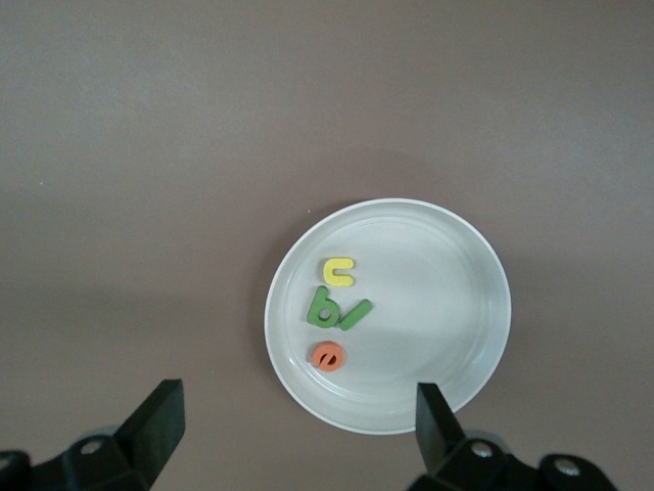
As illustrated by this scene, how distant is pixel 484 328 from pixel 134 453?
29.3 centimetres

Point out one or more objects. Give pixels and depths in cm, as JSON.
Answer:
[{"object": "beige plate", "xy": [439, 297], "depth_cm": 33.7}]

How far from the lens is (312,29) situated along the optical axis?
296 millimetres

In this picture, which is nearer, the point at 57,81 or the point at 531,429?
the point at 57,81

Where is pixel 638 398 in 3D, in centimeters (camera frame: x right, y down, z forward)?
(29.0, 14.2, 36.9)

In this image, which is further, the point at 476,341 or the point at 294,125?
the point at 476,341

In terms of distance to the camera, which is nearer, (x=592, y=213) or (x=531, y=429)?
(x=592, y=213)

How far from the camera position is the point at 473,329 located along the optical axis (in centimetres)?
34.0

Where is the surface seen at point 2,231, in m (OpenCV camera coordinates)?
(-0.256, -0.012, 0.306)

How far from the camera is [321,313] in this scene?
13.16 inches

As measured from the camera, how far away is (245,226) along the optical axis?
31.9 cm

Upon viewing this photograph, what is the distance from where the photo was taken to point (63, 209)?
307 millimetres

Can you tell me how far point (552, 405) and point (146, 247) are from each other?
387mm

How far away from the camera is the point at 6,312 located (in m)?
0.317

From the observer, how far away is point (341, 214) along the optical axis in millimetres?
306

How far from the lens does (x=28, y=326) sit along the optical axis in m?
0.320

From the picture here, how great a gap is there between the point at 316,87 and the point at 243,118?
0.061m

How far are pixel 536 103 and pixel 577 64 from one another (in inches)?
1.71
